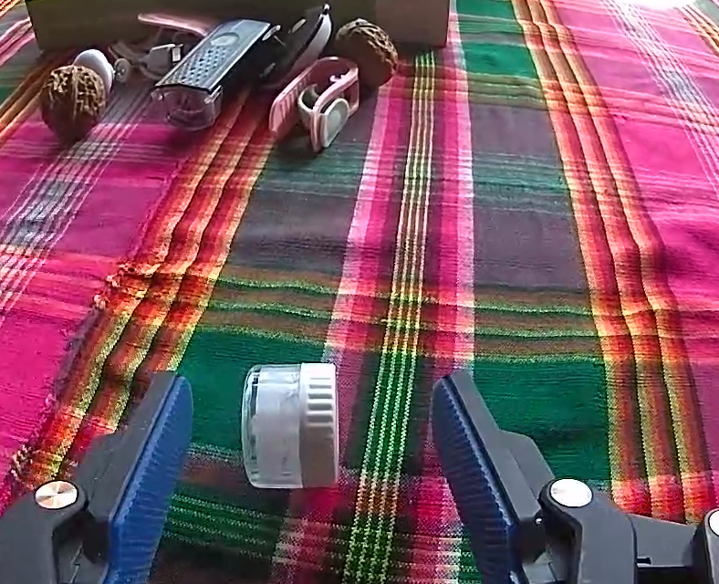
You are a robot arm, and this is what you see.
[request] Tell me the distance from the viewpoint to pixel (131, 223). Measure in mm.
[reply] Maybe 180 millimeters.
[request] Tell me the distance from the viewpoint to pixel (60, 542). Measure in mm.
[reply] Maybe 65 millimeters.
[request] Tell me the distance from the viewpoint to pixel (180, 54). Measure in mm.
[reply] Maybe 230 millimeters.
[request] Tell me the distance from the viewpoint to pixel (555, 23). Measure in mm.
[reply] Maybe 297 millimeters.
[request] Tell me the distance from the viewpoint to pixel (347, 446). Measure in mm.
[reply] Maybe 131 millimeters.
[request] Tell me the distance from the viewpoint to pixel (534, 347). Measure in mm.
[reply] Maybe 150 millimeters.
